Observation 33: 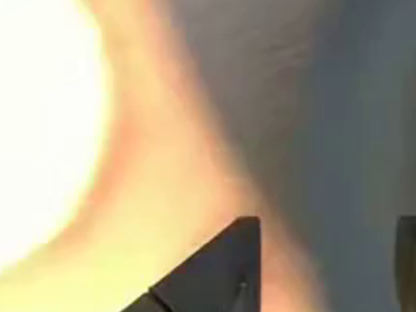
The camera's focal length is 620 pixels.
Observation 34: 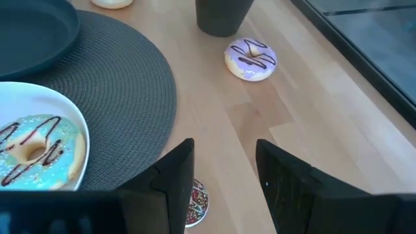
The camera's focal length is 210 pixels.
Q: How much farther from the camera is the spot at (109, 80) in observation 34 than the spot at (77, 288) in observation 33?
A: 113mm
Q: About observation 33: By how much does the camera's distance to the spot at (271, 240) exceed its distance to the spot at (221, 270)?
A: 85mm
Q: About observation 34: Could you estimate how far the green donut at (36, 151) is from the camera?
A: 210mm
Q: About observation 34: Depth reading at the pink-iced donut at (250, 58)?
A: 322mm
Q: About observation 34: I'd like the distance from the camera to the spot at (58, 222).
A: 36mm
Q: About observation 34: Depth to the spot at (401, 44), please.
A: 2012mm
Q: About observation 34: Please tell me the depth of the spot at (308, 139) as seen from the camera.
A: 289mm
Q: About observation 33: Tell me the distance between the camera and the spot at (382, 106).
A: 151mm
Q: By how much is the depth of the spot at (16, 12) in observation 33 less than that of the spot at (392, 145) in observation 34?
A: 142mm
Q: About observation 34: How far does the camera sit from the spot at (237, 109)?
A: 300mm
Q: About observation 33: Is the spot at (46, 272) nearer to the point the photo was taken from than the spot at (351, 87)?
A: No
